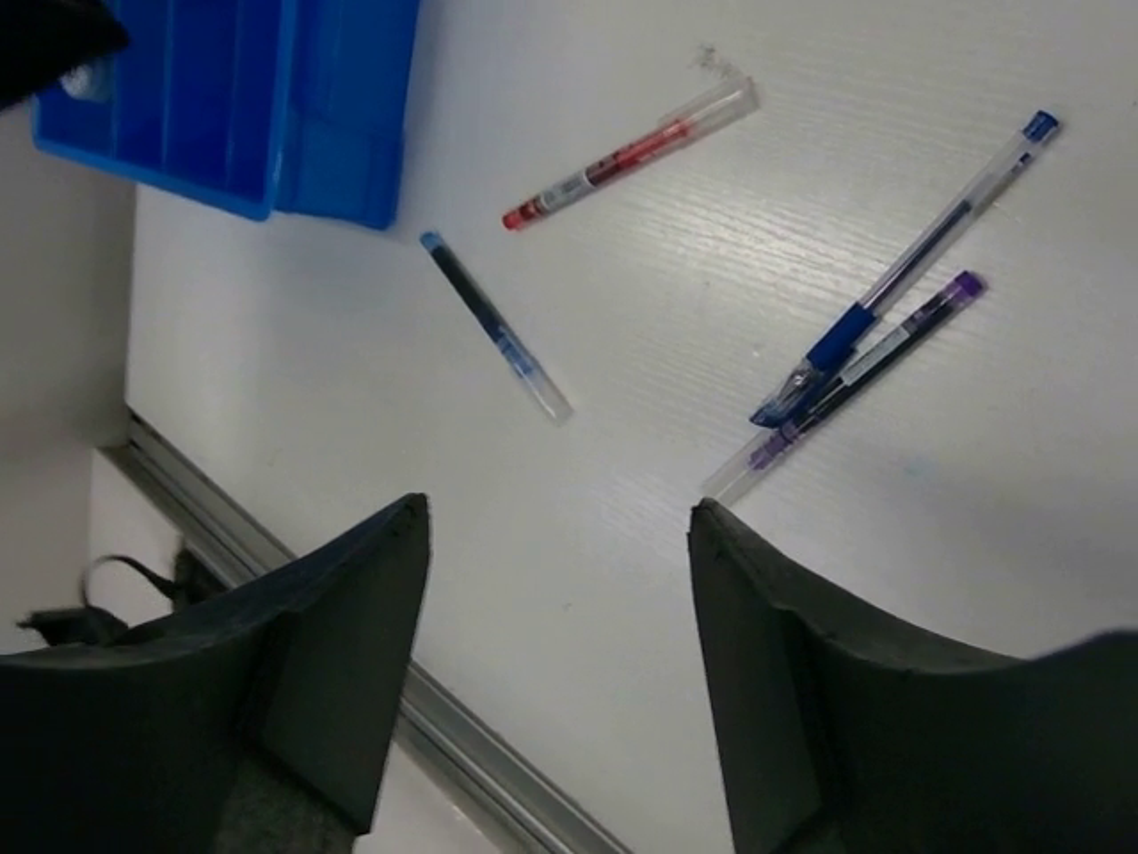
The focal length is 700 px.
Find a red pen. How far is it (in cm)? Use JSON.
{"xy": [733, 98], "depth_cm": 29.6}
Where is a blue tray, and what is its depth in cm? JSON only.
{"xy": [251, 107], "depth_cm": 41.7}
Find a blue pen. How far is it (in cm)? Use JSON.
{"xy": [836, 346], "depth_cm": 27.5}
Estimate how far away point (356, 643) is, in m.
0.101
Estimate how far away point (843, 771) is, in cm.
6.1
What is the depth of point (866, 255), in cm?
27.1
